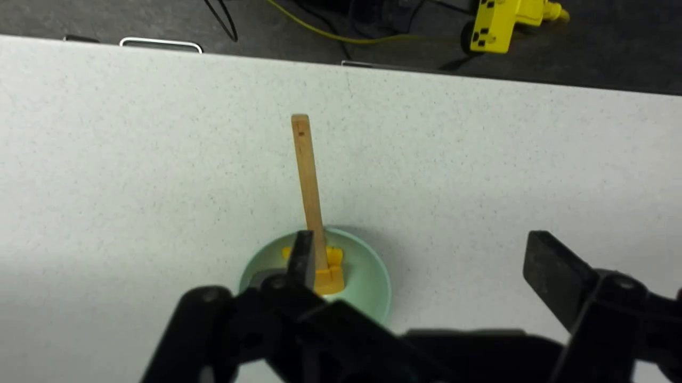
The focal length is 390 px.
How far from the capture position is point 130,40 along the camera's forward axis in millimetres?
1140

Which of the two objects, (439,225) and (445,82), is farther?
(439,225)

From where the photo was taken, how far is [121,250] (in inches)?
18.79

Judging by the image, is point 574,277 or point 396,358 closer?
point 396,358

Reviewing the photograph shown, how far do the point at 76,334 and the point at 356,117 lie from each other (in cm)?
45.7

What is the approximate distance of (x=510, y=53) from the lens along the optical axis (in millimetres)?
1274

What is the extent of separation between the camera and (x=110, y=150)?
439 mm

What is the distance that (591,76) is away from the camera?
51.93 inches

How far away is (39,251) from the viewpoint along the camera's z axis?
47.3 cm

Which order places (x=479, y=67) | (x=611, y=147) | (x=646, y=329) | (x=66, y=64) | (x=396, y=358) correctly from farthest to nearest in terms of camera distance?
(x=479, y=67) → (x=611, y=147) → (x=66, y=64) → (x=646, y=329) → (x=396, y=358)

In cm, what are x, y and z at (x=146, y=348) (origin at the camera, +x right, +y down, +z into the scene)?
(-26.1, 20.9, 52.3)

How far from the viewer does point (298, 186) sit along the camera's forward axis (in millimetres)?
467

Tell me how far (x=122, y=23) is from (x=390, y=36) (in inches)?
31.74

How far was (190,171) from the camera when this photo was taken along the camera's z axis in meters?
0.451

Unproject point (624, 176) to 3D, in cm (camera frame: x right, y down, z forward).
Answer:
(35.7, -2.0, 49.6)

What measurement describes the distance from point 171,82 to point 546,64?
4.146ft

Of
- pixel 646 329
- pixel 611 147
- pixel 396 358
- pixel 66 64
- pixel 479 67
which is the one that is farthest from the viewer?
pixel 479 67

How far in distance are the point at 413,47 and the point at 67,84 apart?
3.378 feet

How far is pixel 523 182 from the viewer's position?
1.605ft

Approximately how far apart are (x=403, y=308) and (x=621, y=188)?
321 millimetres

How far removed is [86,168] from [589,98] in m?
0.589

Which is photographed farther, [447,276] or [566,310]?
[447,276]

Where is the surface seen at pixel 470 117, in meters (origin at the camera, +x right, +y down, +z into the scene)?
(0.151, -0.088, 0.459)
